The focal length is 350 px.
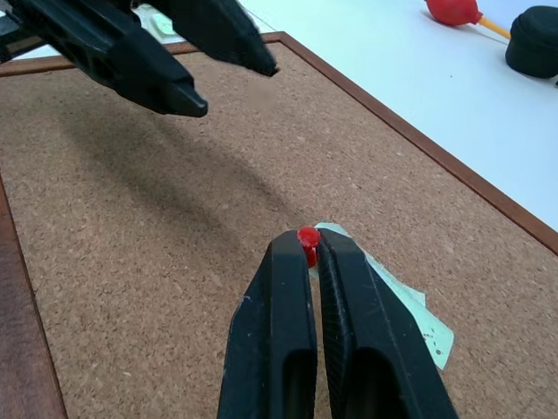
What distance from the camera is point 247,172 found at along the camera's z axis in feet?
0.708

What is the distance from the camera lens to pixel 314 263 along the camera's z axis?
0.317 ft

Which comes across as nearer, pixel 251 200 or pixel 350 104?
pixel 251 200

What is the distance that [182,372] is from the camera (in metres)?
0.133

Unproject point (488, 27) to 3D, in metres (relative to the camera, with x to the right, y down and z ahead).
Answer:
(0.307, -0.267, 0.514)

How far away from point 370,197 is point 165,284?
13.2cm

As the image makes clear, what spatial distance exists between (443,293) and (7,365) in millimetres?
192

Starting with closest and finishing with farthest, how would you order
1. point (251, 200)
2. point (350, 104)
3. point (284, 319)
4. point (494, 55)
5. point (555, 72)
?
1. point (284, 319)
2. point (251, 200)
3. point (350, 104)
4. point (555, 72)
5. point (494, 55)

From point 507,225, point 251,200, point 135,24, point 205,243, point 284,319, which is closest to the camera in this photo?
point 284,319

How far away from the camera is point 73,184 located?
7.29 inches

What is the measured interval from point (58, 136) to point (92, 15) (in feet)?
0.360

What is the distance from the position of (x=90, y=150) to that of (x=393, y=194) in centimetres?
18.8

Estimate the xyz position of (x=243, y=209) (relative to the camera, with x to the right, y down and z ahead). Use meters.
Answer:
(-0.020, 0.000, 0.195)

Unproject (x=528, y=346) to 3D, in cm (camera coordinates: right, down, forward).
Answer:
(12.0, 6.6, 16.9)

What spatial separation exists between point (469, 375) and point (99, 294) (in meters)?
0.164

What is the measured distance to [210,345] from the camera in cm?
14.2

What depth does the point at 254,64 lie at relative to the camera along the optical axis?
0.457 ft

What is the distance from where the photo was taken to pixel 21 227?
163mm

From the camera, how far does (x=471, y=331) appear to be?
0.169m

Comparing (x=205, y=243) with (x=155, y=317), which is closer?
(x=155, y=317)

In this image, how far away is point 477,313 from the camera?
0.578 ft

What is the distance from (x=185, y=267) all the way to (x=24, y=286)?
0.218 feet
